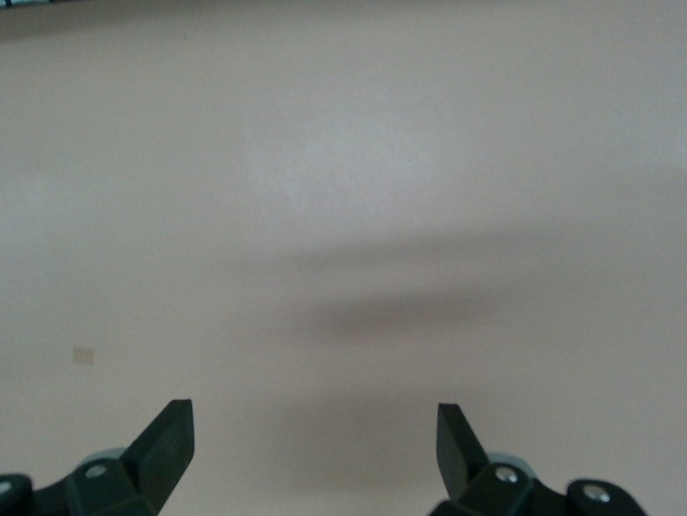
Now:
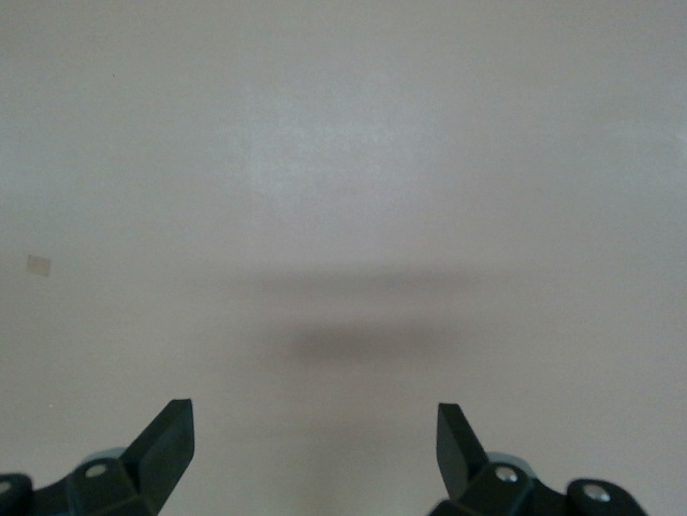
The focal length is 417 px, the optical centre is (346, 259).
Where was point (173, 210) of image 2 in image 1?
[199, 295]
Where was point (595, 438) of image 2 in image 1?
[637, 482]
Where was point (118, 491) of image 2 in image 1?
on the gripper
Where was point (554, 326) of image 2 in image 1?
[582, 374]
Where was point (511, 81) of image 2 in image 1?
[514, 138]
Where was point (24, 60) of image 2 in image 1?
[54, 173]
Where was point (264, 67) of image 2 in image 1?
[270, 153]
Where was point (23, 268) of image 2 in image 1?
[70, 359]
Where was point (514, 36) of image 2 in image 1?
[513, 93]
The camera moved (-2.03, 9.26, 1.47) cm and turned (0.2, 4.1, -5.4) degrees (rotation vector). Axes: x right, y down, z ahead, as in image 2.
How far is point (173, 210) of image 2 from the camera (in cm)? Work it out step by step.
Same point in image 1: (199, 295)
Lens distortion: small
Without the rotation = (199, 295) rotated by (-0.2, -4.1, 5.4) degrees = (162, 282)
Shift in y = 282 - 210 = 72 px
Pixels from centre = 282 - 259 = 23 px
Depth = (focal length × move down - pixels from centre × move ahead) / shift = (417 × 9.26 - 23 × 1.47) / 72 = (3861.42 - 33.81) / 72 = 3827.61 / 72 = 53.2 cm
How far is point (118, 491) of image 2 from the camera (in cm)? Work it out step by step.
Same point in image 1: it moves with the camera, so can't triangulate
Estimated depth ≈ 9.9 cm
